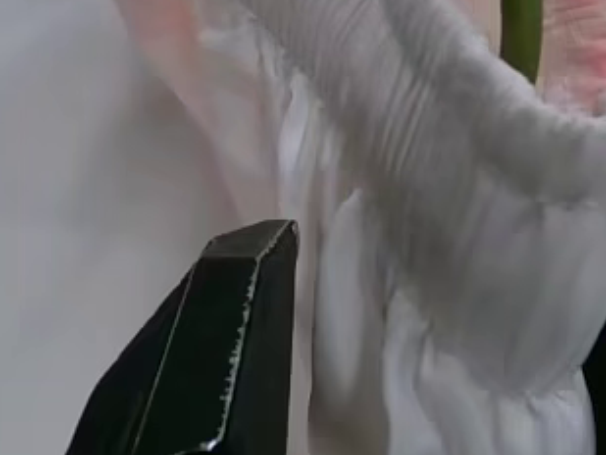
point column 430, row 303 camera distance ... 7 cm
bunched waistband (x, y) ... column 455, row 222
